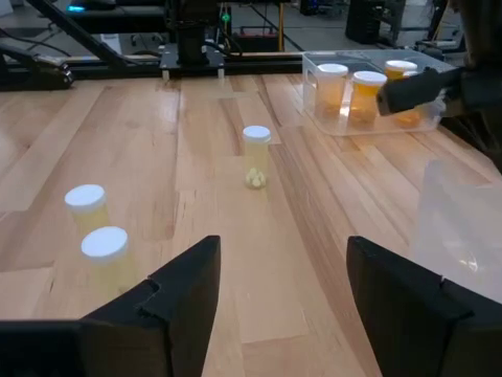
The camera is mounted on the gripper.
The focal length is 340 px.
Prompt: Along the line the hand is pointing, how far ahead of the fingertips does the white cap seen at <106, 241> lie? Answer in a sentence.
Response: I'd say 0.085 m.

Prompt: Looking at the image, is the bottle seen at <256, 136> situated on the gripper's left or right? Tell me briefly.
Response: Left.

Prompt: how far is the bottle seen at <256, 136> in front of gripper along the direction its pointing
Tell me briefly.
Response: Close to 0.230 m.

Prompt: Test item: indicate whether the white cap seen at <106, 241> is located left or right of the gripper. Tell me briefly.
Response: Looks like left.

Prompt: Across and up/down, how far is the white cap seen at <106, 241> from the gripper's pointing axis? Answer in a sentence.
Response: Move the gripper 0.103 m left and 0.046 m down.

